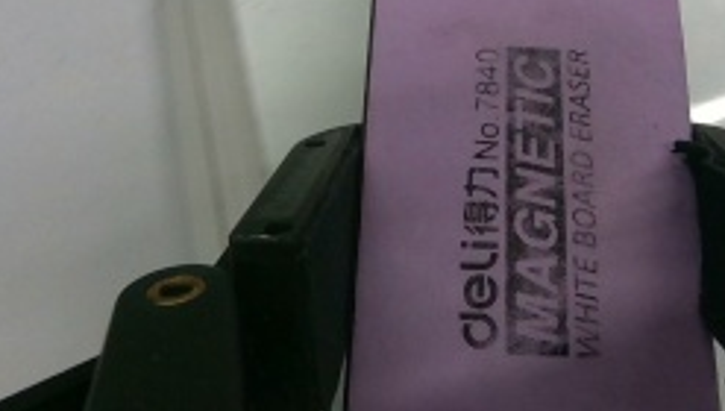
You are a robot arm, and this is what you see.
Depth comparison between point 289,4 and point 609,13: which is farther? Tell me briefly. From the camera's viewpoint, the farther of point 289,4 and point 609,13 is point 289,4.
How far back from the lens is point 482,180? Tell me briefly. The distance from the camera to point 482,180 is 8.4cm.
Tell me the distance from the viewpoint to point 242,165. Tell me briefly. Looking through the camera, point 242,165 is about 14.1cm away.
How far from the camera would you say point 570,344 is? Tell me briefly. In camera coordinates, point 570,344 has a depth of 7.7cm.
How far does point 609,13 sit from point 623,113? Tell me briefly. The Euclidean distance from point 623,113 to point 609,13 measures 1.6cm.
Estimate how far from the lens point 306,198 is. Tell me briefly. From where the picture was taken, point 306,198 is about 7.5cm away.
What depth would a depth sensor at the camera report for point 623,113? Tell me briefly. The z-distance from the camera to point 623,113 is 8.4cm.
